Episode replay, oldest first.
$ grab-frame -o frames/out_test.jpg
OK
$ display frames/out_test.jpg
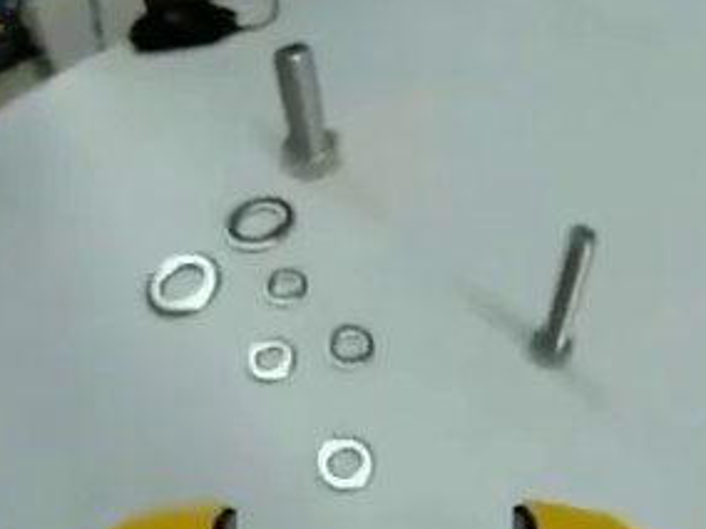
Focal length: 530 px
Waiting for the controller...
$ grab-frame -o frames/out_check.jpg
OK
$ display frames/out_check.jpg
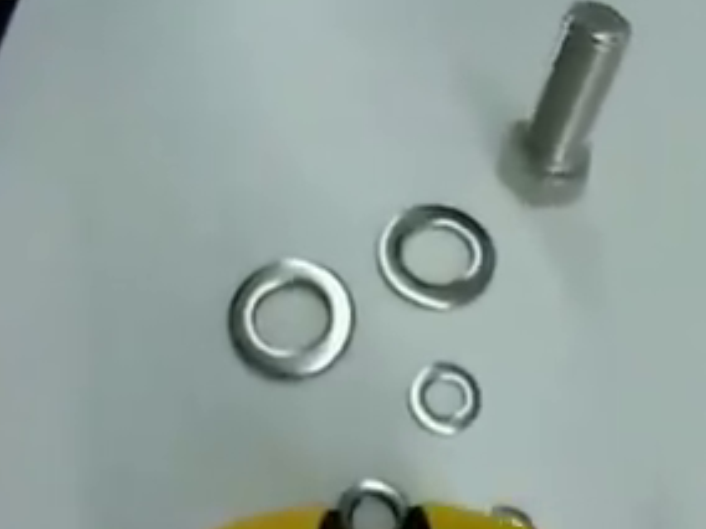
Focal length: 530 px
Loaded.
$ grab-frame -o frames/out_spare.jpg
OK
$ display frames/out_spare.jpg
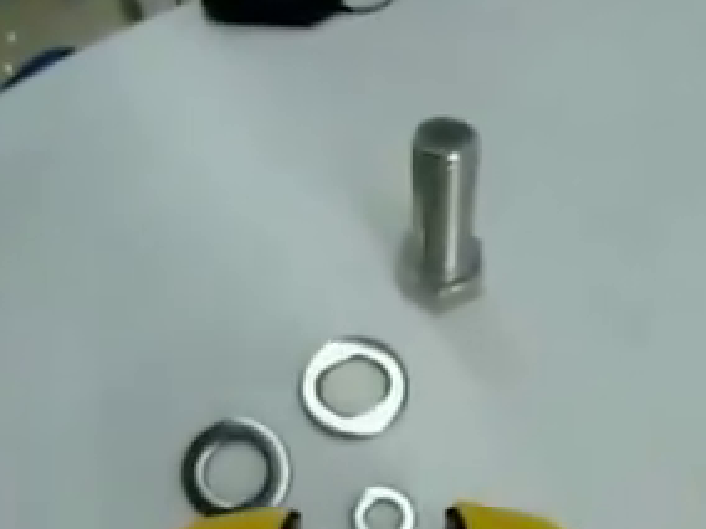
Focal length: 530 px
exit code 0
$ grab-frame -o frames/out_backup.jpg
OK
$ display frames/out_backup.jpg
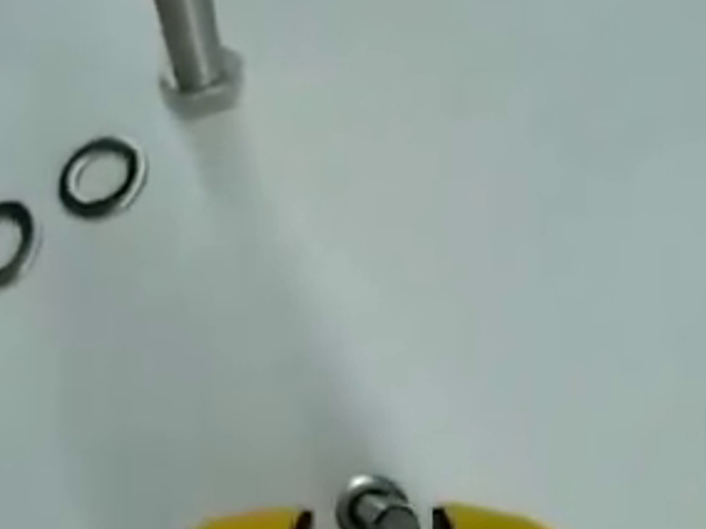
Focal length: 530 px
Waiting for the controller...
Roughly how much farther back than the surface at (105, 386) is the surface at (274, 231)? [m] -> My estimate is 0.025 m.
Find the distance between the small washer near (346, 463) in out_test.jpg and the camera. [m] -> 0.168 m or so.
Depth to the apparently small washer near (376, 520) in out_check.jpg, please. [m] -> 0.122 m, roughly.
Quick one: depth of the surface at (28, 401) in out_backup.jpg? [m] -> The camera is 0.146 m from the surface at (28, 401) in out_backup.jpg.
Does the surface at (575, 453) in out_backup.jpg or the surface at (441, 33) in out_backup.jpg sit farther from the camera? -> The more distant is the surface at (441, 33) in out_backup.jpg.
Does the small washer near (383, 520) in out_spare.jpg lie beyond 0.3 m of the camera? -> No.
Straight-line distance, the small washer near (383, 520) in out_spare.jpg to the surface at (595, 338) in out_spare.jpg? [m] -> Estimated: 0.096 m.
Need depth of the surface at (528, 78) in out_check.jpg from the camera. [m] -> I'd estimate 0.205 m.
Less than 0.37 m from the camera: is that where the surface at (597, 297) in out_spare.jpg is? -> Yes.
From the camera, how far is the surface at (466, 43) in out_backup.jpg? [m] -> Its depth is about 0.219 m.
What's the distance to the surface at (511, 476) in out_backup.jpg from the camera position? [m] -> 0.147 m or so.
